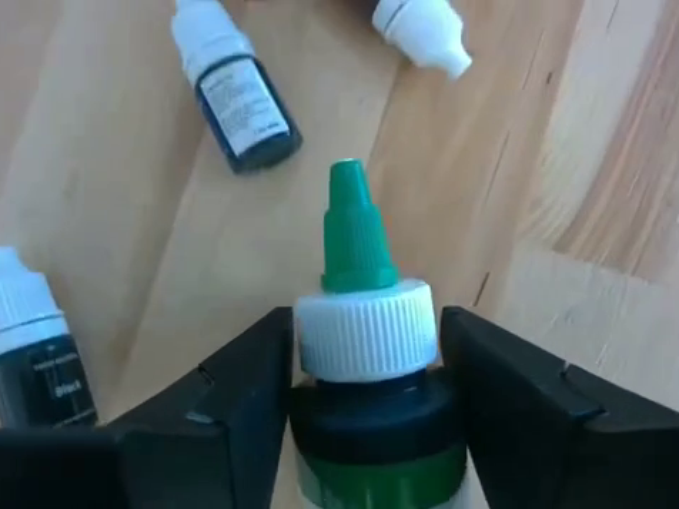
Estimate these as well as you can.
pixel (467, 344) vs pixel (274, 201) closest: pixel (467, 344)
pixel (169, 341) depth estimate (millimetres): 118
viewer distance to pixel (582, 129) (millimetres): 125
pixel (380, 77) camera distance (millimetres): 124
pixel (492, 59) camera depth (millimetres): 125
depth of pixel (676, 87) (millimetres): 127
